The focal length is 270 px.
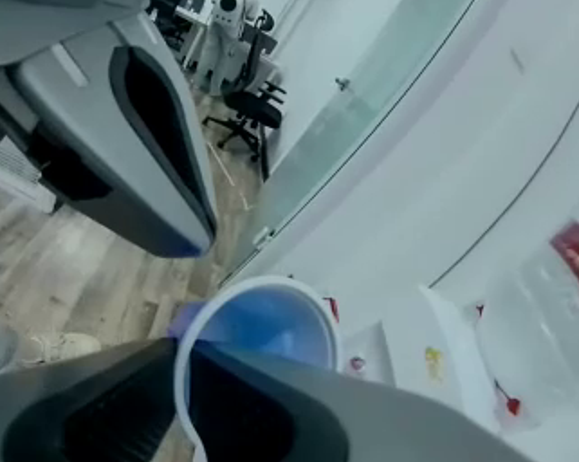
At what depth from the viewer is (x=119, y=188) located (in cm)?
6.6

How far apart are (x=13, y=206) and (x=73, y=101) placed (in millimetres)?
1238

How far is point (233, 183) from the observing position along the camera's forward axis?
2.005 metres

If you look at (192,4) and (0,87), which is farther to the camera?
(192,4)

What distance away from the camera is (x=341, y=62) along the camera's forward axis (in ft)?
6.583

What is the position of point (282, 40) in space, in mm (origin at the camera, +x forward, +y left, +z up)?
(3470, -71, 2683)

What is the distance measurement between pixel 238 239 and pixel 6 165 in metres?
1.272

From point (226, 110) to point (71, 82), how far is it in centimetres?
317.7

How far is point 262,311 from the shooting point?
0.145 metres

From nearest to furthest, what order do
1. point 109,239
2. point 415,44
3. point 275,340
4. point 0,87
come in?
point 0,87 < point 275,340 < point 415,44 < point 109,239

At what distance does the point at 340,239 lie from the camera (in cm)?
103.5

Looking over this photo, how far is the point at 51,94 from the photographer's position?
4.2 centimetres

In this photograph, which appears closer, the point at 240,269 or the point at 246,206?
the point at 240,269

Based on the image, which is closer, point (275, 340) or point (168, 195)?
point (168, 195)

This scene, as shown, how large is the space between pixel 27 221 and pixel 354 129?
1.302 m

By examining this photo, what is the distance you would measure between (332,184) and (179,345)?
84.4 cm

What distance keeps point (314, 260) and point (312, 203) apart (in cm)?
25.8

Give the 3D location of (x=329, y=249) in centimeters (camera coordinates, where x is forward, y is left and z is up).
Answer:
(106.6, -14.9, -7.0)

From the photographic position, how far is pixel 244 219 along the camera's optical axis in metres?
1.783

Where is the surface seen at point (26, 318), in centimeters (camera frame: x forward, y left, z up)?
(57.9, 80.6, -31.6)

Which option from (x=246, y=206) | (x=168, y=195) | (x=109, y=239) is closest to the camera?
(x=168, y=195)

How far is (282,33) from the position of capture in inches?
134.43

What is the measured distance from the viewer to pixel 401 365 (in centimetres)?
46.2
